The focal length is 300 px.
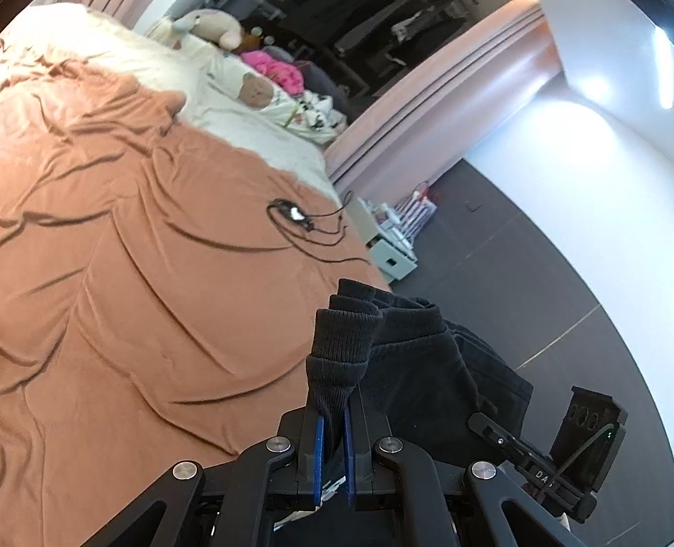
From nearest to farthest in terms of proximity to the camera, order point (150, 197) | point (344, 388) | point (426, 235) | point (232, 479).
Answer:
1. point (232, 479)
2. point (344, 388)
3. point (150, 197)
4. point (426, 235)

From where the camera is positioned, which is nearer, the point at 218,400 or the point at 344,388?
the point at 344,388

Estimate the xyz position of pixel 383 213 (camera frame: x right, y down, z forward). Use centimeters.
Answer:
(25.4, -33.0, 163.0)

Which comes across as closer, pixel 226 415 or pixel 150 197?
pixel 226 415

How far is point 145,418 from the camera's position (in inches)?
8.68

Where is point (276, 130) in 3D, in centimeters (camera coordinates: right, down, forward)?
(-27.2, -66.3, 126.1)

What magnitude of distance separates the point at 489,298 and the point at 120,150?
161.8 centimetres

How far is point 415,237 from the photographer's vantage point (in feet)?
6.189

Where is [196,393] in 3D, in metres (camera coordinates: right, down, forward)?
(-0.152, 0.126, 0.281)

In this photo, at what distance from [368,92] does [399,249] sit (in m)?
1.511

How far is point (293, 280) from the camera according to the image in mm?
590

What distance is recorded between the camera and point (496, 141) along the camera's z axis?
1.705m

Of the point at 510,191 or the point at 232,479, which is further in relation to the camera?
the point at 510,191

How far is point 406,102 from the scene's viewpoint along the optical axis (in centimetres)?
137.8

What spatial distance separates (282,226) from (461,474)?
0.648 meters

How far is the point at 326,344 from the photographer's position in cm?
10.0

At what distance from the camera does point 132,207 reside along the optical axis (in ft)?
1.280

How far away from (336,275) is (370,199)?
1192 mm

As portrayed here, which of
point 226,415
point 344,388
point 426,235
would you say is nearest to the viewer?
point 344,388

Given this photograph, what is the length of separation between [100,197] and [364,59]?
235.9cm

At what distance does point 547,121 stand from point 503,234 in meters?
0.961

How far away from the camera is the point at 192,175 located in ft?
1.741

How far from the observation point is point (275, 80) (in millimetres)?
1327
